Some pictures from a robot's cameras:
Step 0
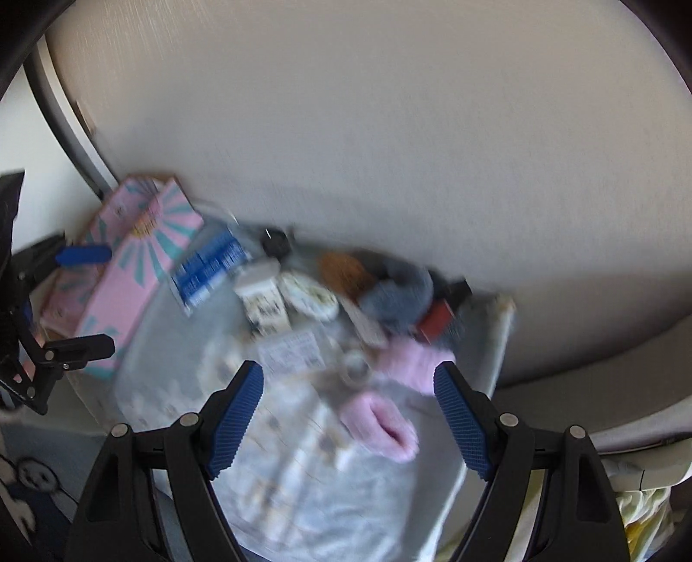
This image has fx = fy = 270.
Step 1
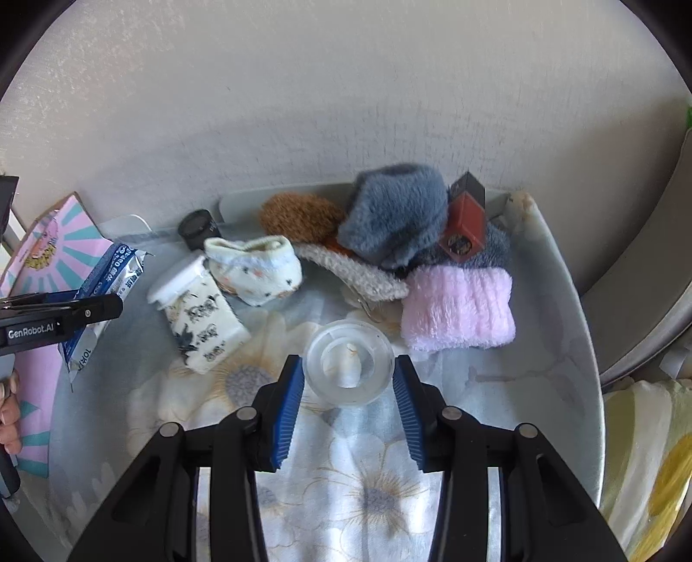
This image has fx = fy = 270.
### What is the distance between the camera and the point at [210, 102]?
approx. 14.5 cm

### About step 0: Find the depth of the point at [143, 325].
approx. 31.2 cm

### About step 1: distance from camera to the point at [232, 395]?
approx. 16.3 cm

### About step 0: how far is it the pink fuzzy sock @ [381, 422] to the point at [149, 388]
approx. 30.6 cm

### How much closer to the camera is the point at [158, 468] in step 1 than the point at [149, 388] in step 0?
22.7 cm

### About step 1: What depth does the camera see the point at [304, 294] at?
approx. 20.8 cm

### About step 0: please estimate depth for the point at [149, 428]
approx. 24.9 cm

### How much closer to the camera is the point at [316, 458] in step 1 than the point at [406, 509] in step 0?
8.3 cm

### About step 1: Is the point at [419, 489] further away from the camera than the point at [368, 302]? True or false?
false

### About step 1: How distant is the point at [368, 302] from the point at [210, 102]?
approx. 20.2 cm

